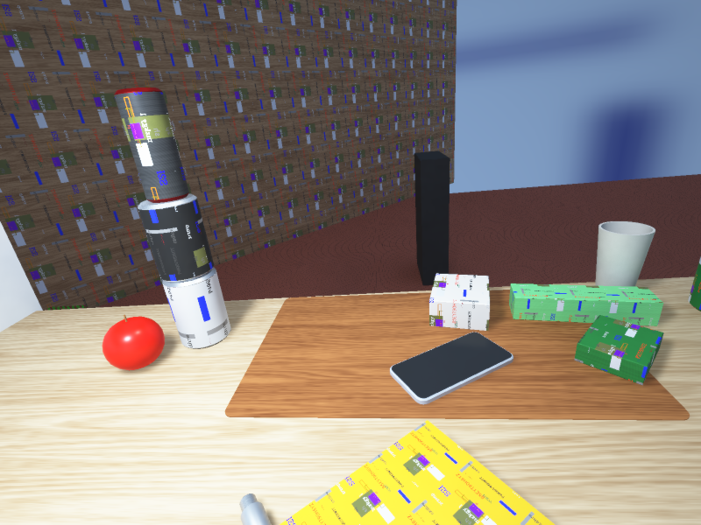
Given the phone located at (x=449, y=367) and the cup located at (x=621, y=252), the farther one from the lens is the cup.
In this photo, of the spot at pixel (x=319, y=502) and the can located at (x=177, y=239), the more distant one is the can located at (x=177, y=239).
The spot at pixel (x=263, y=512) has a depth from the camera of 0.29 m.
